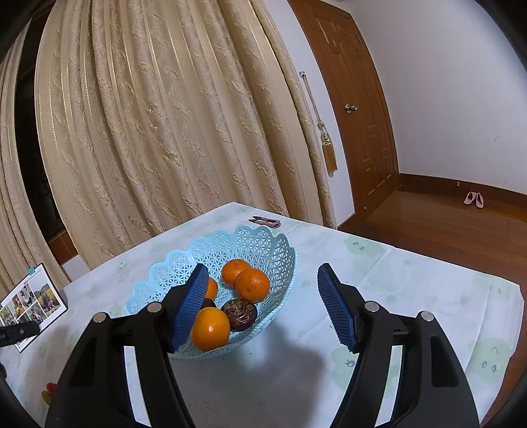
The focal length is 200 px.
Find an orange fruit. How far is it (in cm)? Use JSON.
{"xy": [253, 284], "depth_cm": 20.7}
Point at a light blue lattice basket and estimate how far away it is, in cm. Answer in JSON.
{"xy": [269, 253], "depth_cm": 25.5}
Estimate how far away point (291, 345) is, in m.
0.156
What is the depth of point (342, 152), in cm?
132.0
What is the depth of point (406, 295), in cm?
15.3
